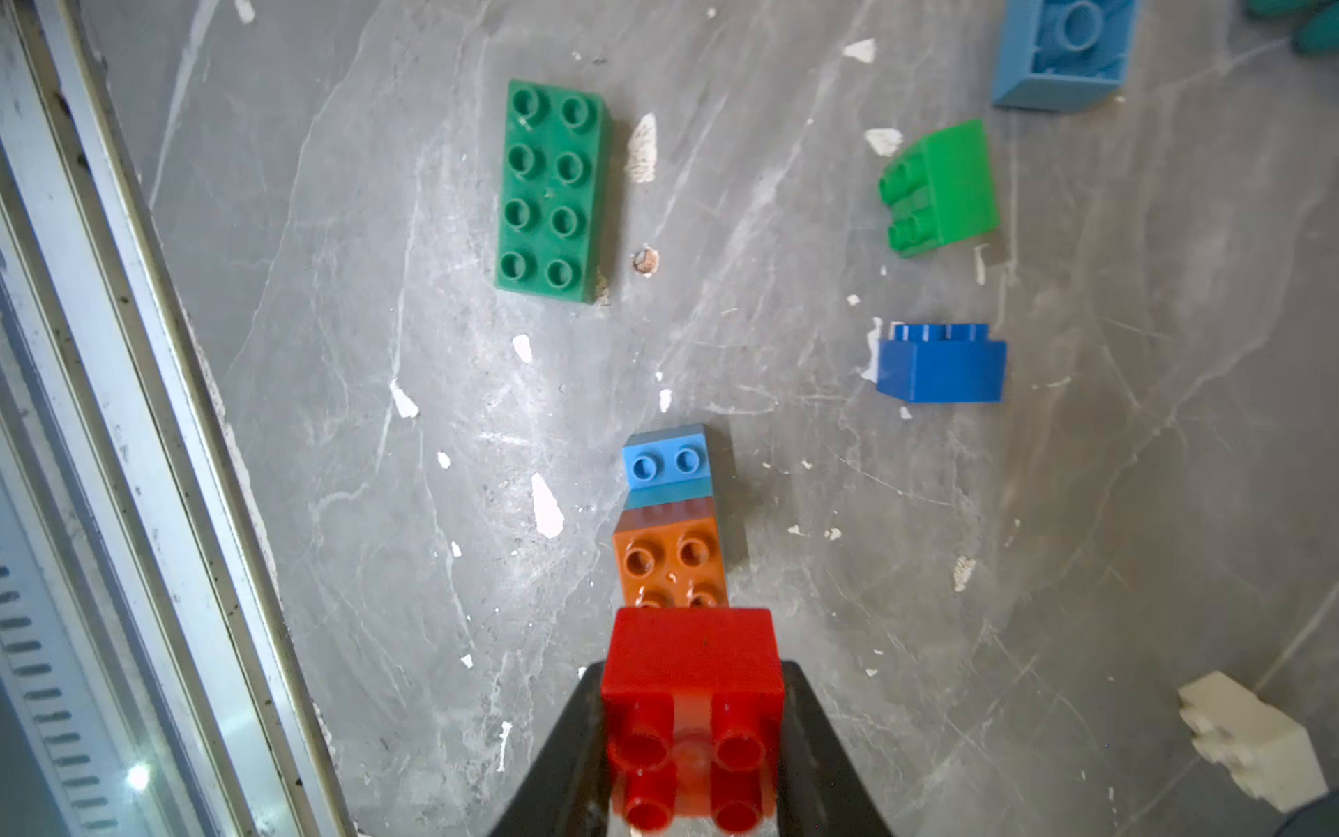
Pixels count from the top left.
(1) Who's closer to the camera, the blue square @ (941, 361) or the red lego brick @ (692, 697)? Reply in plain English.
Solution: Of the blue square @ (941, 361) and the red lego brick @ (692, 697), the shallower in depth is the red lego brick.
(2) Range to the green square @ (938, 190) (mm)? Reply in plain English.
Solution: Seen from the camera, the green square @ (938, 190) lies at a depth of 151 mm.
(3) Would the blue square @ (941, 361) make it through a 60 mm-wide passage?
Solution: Yes.
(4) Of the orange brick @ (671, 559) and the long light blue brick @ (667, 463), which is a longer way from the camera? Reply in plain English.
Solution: From the camera's viewpoint, the farther of the orange brick @ (671, 559) and the long light blue brick @ (667, 463) is the long light blue brick.
